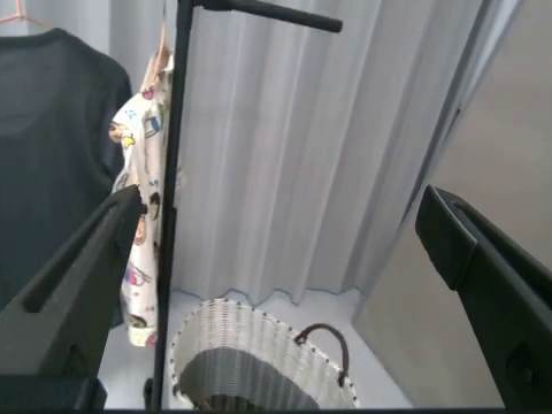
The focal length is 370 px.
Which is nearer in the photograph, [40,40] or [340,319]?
[40,40]

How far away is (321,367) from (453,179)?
78.7 centimetres

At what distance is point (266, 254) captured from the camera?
1500 mm

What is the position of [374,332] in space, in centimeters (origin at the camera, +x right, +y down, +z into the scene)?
(39.7, 51.1, 152.7)

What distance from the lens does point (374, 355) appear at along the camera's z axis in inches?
58.97

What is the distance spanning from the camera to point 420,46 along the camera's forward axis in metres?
1.244

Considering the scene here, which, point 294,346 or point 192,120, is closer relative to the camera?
point 294,346

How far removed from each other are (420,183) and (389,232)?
0.860 feet

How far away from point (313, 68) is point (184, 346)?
0.895 metres

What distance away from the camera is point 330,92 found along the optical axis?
1248 millimetres

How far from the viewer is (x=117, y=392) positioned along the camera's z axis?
107.7 centimetres

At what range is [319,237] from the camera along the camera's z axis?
1.567 meters

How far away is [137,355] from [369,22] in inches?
51.20

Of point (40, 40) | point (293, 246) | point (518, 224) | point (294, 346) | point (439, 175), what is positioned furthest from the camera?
point (293, 246)

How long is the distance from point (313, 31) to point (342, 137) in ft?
1.225

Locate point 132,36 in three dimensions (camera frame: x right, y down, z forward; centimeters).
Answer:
(-39.4, -47.1, 99.3)

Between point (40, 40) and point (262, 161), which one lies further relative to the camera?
point (262, 161)

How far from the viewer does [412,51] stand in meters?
1.250

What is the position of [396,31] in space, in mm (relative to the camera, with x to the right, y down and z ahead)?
(383, -562, 1203)

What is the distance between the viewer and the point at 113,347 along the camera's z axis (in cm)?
120.4

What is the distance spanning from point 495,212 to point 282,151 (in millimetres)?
683

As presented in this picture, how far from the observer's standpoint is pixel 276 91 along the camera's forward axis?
1.210 metres

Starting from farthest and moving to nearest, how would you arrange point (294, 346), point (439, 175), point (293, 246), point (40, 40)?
point (293, 246) > point (439, 175) > point (294, 346) > point (40, 40)
